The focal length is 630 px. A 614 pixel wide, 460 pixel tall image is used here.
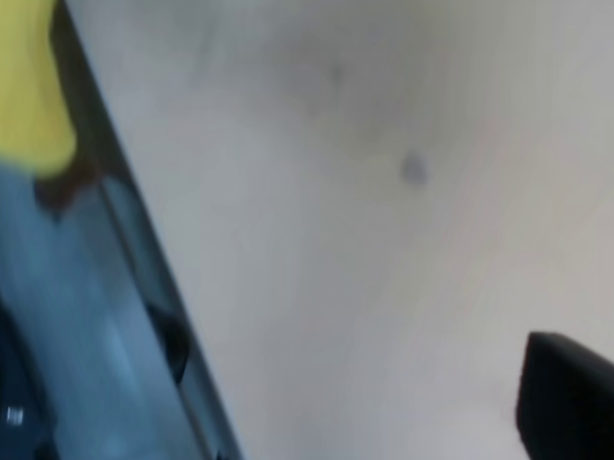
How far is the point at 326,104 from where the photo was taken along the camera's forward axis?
17.62 inches

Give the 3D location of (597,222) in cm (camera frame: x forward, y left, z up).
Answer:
(42.3, -19.2, 0.5)

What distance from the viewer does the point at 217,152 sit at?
44.8 centimetres

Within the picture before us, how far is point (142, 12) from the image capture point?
46.6 cm

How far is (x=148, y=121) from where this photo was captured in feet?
1.491

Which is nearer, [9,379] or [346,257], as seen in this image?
[9,379]

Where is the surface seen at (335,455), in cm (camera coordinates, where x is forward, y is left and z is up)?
(41.5, -1.9, -14.8)

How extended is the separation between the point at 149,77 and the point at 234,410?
241 millimetres

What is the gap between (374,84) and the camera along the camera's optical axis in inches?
17.59

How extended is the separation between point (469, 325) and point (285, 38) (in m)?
0.236

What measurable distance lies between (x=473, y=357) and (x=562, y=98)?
0.184 meters

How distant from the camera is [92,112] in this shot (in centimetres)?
45.8

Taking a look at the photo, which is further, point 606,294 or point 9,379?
point 606,294

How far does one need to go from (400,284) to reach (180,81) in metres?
0.211

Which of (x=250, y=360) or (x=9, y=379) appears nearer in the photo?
(x=9, y=379)

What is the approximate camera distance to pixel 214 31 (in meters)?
0.459

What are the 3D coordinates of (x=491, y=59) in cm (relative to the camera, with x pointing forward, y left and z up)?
(44.3, -12.6, 11.7)

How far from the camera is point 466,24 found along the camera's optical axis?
0.447 m

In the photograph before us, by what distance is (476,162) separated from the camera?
1.423 ft

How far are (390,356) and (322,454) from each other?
3.07 inches

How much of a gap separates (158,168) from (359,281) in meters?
0.161
